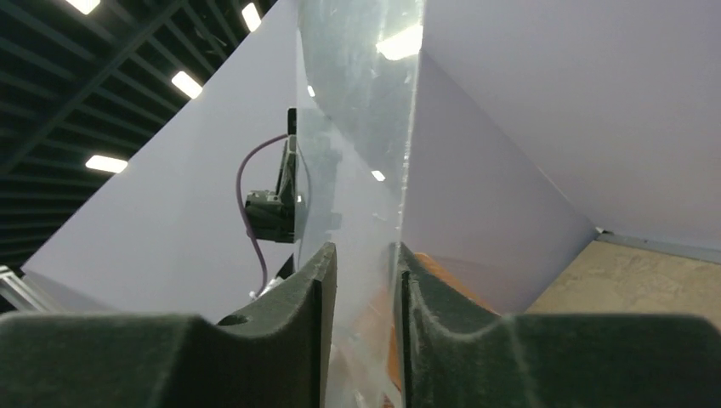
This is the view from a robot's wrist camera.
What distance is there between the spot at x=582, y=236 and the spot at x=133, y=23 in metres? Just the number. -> 2.668
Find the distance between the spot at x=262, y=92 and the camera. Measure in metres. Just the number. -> 0.864
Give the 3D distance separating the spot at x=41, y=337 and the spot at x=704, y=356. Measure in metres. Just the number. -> 0.058
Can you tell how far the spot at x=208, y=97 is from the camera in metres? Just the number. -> 0.863
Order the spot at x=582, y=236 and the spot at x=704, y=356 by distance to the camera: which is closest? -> spot at x=704, y=356
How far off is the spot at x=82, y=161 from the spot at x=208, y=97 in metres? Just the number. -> 2.466
